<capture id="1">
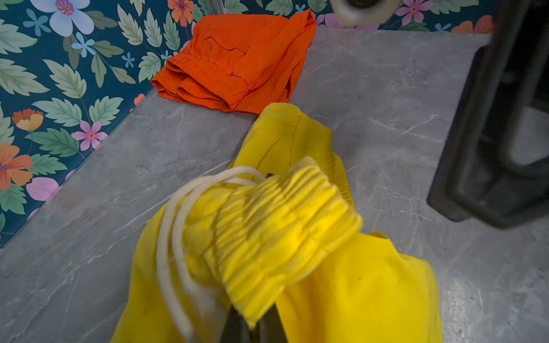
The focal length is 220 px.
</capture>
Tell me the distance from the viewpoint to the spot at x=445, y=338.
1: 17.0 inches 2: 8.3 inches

2

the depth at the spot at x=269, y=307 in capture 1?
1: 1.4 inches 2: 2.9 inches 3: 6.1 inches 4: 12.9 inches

2

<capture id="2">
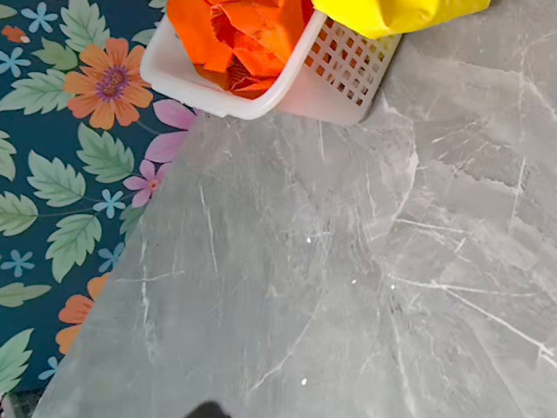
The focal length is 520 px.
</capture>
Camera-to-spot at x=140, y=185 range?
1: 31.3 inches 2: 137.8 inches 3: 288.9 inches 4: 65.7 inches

1

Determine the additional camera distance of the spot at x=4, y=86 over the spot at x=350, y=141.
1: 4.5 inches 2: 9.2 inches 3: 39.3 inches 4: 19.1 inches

2

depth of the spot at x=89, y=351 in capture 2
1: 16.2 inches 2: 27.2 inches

2

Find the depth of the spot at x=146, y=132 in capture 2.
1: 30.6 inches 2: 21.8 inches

1

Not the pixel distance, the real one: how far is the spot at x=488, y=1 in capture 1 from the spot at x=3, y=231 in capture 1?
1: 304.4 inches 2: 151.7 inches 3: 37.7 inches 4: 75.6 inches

3

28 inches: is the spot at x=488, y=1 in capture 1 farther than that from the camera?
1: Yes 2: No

2

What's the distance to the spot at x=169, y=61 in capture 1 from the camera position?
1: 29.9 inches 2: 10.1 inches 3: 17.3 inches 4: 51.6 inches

3

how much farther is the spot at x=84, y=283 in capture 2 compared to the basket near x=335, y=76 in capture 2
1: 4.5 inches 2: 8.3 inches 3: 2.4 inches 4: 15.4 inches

4

